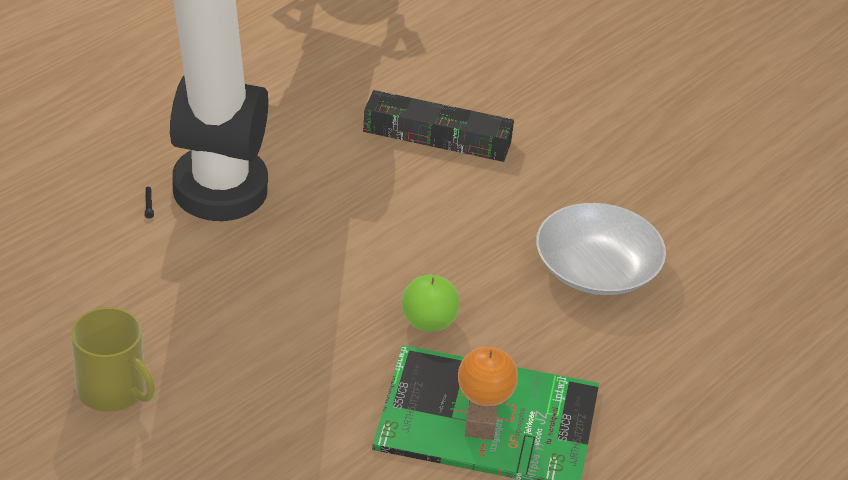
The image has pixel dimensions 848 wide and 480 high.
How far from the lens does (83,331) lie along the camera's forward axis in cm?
218.4

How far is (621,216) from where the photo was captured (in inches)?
96.76

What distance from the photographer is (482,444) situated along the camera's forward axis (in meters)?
2.17

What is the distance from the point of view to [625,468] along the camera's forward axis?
217.5 cm

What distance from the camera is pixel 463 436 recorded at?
2.18 meters

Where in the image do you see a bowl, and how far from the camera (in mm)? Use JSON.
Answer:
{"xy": [600, 248], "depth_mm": 2448}

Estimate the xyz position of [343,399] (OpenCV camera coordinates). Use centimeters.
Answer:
(-9.6, 19.0, 222.5)

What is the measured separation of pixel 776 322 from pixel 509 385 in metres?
0.42

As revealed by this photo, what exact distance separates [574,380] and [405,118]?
0.50 m

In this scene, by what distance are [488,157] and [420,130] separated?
10.1 centimetres

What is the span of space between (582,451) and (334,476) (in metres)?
0.29

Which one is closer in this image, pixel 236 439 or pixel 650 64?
pixel 236 439

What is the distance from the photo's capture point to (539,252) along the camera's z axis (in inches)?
93.79

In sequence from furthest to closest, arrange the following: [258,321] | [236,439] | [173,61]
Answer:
[173,61] → [258,321] → [236,439]

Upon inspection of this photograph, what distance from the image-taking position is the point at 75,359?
84.84 inches

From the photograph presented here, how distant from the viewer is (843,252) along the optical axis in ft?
8.14

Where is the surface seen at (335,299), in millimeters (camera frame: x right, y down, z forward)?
(-111, 75, 2350)

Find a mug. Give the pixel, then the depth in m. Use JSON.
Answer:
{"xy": [114, 371], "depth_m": 2.143}

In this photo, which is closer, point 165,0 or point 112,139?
point 112,139
